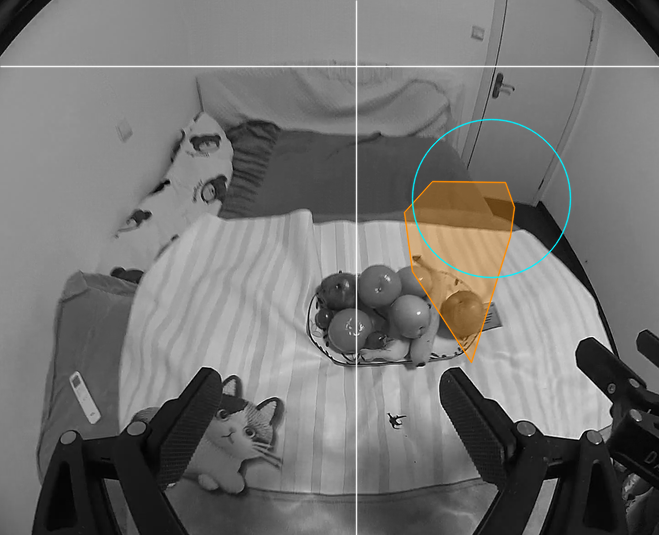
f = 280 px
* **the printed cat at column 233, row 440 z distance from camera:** 27.8 cm.
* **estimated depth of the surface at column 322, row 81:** 132.3 cm.
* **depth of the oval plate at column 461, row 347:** 37.5 cm.
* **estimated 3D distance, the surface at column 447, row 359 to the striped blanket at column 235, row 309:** 33.3 cm.
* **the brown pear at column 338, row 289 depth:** 40.5 cm.
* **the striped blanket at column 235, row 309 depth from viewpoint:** 41.5 cm.
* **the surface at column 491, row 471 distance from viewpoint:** 5.7 cm.
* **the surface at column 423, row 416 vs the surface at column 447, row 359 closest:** The surface at column 423, row 416.
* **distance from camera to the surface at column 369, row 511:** 24.0 cm.
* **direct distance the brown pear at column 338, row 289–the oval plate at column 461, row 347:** 20.8 cm.
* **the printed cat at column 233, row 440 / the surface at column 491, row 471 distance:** 31.6 cm.
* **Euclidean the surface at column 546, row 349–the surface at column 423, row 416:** 23.6 cm.
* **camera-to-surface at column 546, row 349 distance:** 33.5 cm.
